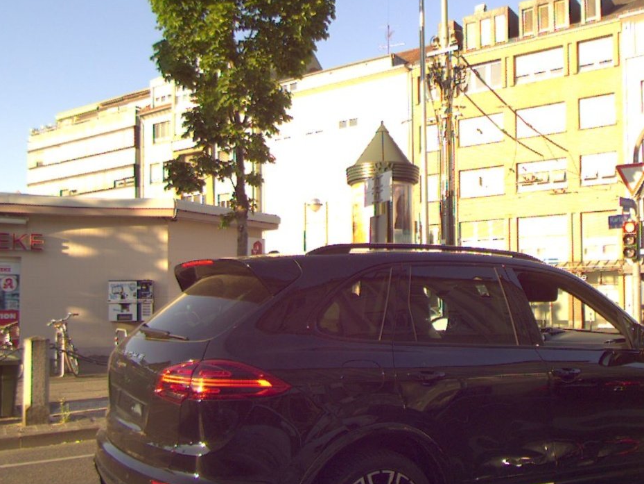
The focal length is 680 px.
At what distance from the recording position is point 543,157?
4013 cm

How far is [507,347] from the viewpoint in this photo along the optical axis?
3.78 meters

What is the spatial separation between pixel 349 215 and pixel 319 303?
12667 millimetres

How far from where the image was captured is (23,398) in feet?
27.5

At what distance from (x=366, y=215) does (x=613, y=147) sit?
29.8m

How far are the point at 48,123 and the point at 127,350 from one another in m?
72.9

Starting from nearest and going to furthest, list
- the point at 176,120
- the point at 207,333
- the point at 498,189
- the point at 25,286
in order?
the point at 207,333 → the point at 176,120 → the point at 25,286 → the point at 498,189

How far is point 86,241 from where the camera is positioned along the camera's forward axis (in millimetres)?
18210

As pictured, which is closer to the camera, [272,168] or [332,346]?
[332,346]

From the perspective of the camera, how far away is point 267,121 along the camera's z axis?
10.6 metres

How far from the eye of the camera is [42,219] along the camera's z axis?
58.8ft

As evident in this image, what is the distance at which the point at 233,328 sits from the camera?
2.96m

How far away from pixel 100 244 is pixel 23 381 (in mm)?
10269

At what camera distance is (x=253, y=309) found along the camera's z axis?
3072 millimetres

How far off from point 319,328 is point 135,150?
6138 cm

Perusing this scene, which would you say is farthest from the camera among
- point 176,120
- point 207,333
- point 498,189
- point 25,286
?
point 498,189

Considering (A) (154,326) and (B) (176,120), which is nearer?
(A) (154,326)

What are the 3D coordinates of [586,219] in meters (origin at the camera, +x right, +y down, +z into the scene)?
(15.02, -1.23, 38.31)

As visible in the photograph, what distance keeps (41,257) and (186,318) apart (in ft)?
52.7

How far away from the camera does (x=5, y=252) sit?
17.7 metres

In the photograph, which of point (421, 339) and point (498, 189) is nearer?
point (421, 339)

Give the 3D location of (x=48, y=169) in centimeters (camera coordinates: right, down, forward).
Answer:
(-2688, -682, 6874)

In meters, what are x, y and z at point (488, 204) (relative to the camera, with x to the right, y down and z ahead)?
(10.22, -2.17, 41.69)
